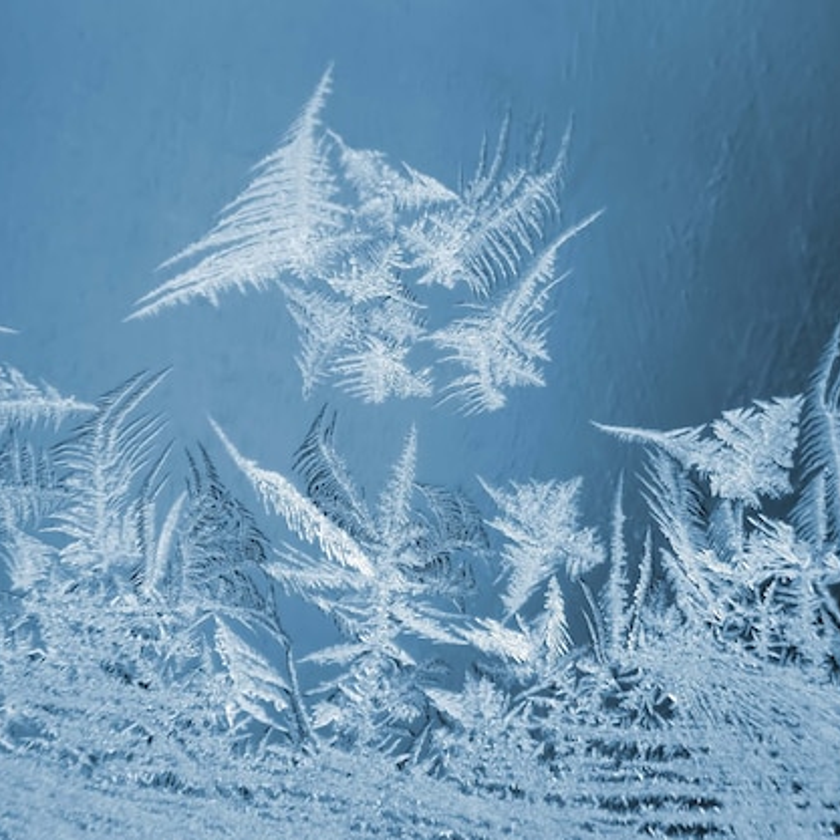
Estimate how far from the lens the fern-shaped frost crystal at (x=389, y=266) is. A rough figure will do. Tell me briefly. Somewhere near 124 millimeters.
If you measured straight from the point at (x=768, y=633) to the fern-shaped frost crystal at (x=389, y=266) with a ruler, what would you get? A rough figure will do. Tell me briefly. Somewhere around 41 millimeters.
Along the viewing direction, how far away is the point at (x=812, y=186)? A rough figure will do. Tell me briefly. The depth is 123 millimeters.
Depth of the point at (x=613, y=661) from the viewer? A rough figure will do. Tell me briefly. The camera is 123 millimeters from the point at (x=613, y=661).
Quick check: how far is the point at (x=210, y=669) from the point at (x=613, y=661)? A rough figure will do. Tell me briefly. About 32 millimeters.
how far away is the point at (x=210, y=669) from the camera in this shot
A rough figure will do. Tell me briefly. Looks like 126 millimeters.
